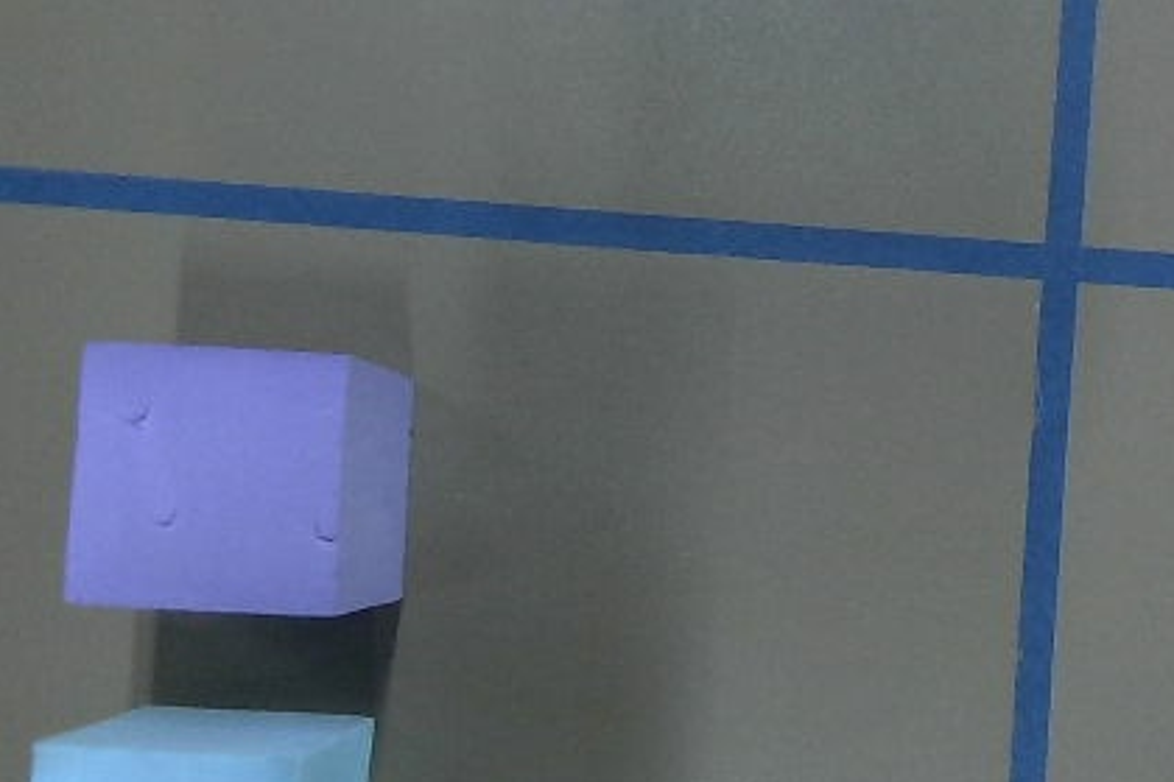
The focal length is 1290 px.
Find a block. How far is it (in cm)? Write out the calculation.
Pixel: (238, 470)
Edges: (73, 471), (405, 490)
Size in pixels = sqrt((405 - 73)^2 + (490 - 471)^2) = 333 px
Actual size ≈ 7.9 cm
Distance = focal length * actual size / size in pixels = 1290 * 7.9 / 333 = 30.6 cm
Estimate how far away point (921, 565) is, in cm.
35.5
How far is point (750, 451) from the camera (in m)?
0.356
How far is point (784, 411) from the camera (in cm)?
35.6
